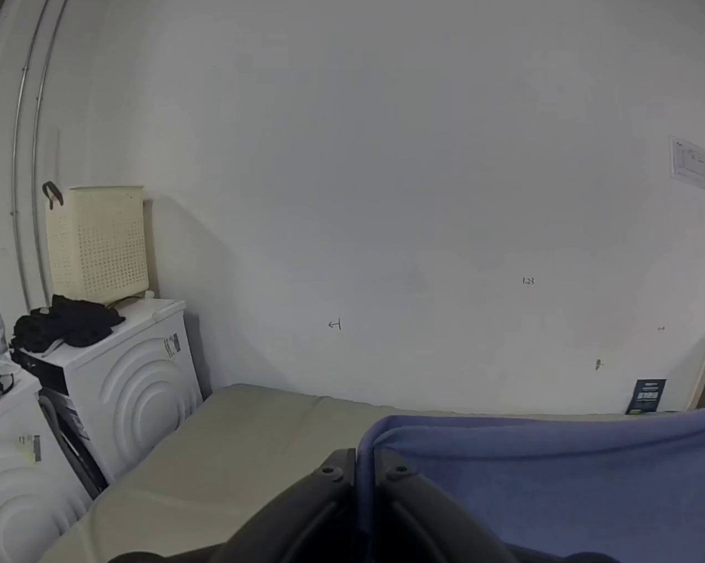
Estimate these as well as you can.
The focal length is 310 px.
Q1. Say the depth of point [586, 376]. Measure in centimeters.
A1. About 90.6 cm from the camera.

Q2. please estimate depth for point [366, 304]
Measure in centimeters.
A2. Point [366, 304] sits about 107.0 cm away.

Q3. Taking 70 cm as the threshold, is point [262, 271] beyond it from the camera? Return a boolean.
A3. True

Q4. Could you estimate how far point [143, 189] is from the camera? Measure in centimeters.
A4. Looks like 113.6 cm.

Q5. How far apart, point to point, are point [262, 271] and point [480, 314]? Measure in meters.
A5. The distance is about 0.793 m.

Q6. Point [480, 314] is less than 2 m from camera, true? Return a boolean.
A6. True

